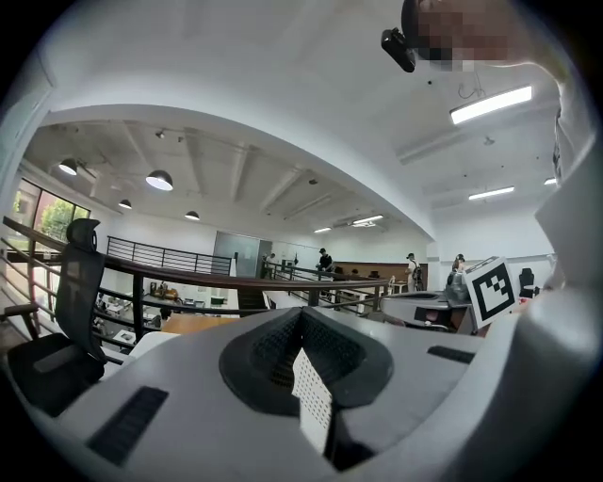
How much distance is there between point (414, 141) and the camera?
2.05 meters

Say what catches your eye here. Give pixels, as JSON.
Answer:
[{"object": "strip light", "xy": [489, 103]}]

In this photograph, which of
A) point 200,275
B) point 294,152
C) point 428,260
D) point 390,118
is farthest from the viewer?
point 428,260

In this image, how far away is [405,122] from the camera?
1759 mm

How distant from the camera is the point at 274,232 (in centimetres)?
656.2

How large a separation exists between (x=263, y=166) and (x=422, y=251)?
5849 millimetres

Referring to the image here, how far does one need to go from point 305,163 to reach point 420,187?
3858 mm

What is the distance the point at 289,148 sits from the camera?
1179mm

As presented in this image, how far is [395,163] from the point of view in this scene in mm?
2408

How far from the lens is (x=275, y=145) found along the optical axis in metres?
1.15

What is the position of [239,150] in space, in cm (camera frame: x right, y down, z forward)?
(-151.3, -224.1, 310.6)

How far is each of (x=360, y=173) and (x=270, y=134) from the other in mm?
1163

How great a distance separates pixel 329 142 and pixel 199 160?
4.01 m

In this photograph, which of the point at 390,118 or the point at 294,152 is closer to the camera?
the point at 294,152

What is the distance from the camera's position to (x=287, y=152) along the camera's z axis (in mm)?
1226

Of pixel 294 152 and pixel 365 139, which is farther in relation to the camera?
pixel 365 139

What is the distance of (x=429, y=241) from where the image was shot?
372.4 centimetres

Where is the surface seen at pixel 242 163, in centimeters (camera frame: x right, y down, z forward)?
(-158.8, -210.1, 354.3)
